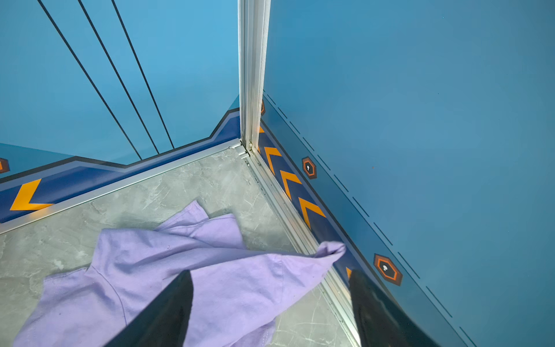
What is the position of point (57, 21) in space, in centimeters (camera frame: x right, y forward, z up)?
(-27.1, 24.6, 17.4)

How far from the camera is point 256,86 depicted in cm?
43.5

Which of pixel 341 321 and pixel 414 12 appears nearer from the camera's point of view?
pixel 414 12

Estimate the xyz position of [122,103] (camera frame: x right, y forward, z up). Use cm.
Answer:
(-27.0, 35.3, 10.8)

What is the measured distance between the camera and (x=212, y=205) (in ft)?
1.420

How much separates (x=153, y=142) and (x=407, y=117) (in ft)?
1.553

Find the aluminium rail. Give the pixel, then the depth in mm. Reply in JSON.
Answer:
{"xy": [278, 198], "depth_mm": 480}

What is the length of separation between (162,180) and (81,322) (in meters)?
0.253

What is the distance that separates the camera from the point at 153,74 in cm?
34.6

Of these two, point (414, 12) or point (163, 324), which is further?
point (414, 12)

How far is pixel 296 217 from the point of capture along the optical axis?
0.461 meters

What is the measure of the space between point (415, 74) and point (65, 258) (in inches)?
22.74

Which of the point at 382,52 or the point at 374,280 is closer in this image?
the point at 382,52

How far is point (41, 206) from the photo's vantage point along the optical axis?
40.2 centimetres

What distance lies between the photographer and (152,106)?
1.260 ft

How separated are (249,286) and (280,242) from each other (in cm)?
11.5

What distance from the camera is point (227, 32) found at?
0.363m

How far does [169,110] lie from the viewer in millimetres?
409
